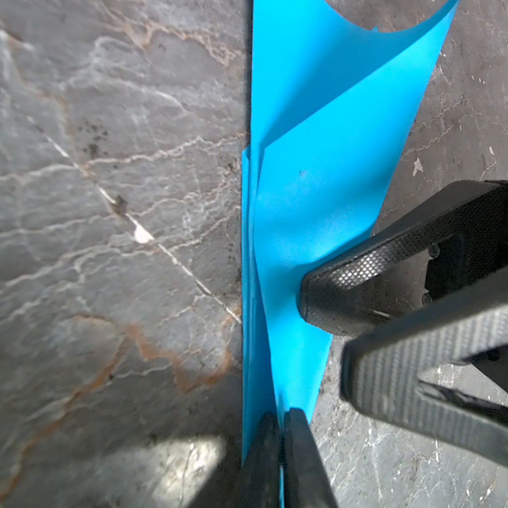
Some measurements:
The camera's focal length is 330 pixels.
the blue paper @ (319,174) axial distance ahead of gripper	4 centimeters
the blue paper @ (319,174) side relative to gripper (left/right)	Right
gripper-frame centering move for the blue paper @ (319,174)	Right 1 centimeter, up 6 centimeters
